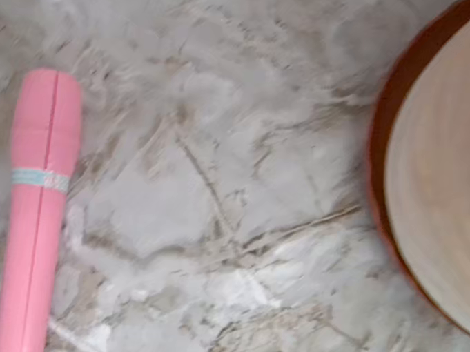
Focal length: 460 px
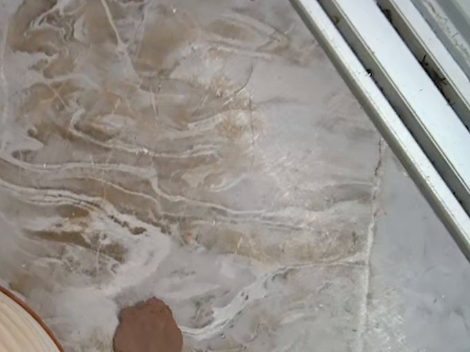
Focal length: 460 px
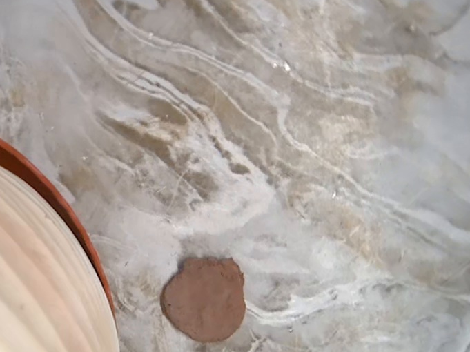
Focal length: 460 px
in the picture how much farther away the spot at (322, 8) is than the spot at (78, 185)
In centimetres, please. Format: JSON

{"result_cm": 3.3}

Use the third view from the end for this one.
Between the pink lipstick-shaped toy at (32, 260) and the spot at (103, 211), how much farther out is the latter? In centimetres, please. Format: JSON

{"result_cm": 4.6}

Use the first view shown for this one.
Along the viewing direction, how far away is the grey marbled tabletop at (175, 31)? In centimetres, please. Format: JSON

{"result_cm": 34.1}

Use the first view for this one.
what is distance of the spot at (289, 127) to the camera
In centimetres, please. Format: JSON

{"result_cm": 33.7}

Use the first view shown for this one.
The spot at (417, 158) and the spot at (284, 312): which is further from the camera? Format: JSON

{"result": "spot at (284, 312)"}

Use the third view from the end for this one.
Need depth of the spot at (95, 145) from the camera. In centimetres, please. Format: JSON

{"result_cm": 31.6}

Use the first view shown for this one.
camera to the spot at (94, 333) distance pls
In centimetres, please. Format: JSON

{"result_cm": 28.9}

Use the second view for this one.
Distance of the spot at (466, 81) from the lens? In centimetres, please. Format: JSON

{"result_cm": 35.0}

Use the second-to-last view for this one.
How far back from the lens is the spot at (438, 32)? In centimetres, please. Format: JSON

{"result_cm": 35.4}

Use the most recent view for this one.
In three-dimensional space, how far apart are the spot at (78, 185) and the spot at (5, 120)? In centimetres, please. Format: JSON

{"result_cm": 4.6}

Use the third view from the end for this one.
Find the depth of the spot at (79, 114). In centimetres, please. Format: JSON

{"result_cm": 29.1}

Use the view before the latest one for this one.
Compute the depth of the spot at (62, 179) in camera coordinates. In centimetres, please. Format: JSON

{"result_cm": 28.0}

